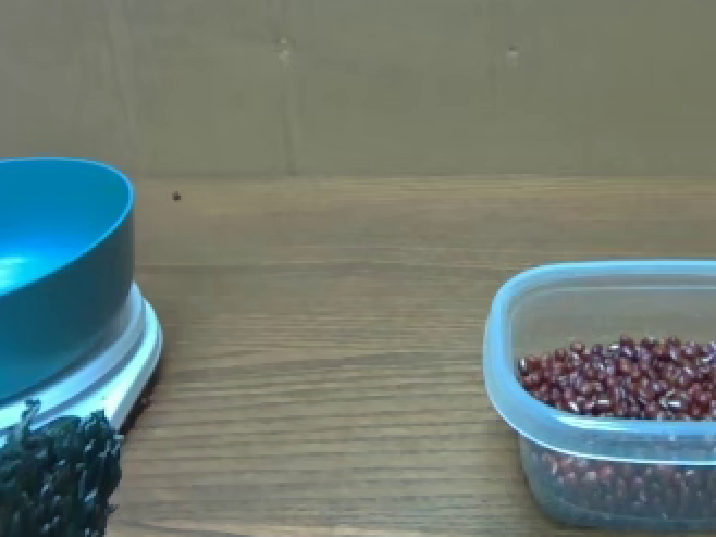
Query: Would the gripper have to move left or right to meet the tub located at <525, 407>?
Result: right
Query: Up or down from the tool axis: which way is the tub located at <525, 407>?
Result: down
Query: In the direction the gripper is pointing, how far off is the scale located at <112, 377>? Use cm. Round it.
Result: 21
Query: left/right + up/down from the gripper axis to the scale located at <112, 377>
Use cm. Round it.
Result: 18 left / 16 down
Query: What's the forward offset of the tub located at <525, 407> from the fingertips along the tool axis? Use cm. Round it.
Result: 13
